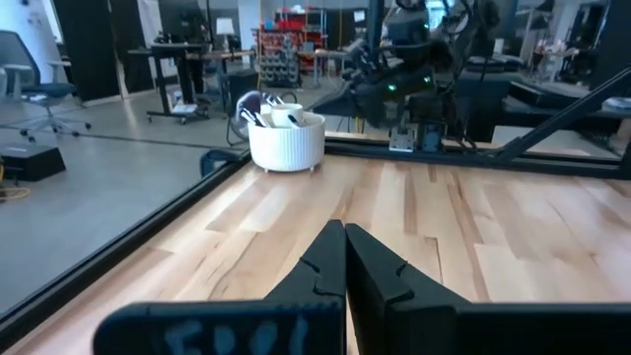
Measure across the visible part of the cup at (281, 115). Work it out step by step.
Real size ≈ 5.6 cm
Edges: (271, 115), (302, 115)
Size in the image = 302 - 271 = 31 px
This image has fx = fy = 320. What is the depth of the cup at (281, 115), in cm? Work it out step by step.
Depth = focal length · real size / size in the image = 320 · 5.6 / 31 = 57.8 cm
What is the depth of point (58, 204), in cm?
221.1
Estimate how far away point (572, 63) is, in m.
4.211
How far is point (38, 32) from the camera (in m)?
4.215
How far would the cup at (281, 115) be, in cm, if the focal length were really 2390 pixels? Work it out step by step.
Depth = focal length · real size / size in the image = 2390 · 5.6 / 31 = 431.7 cm
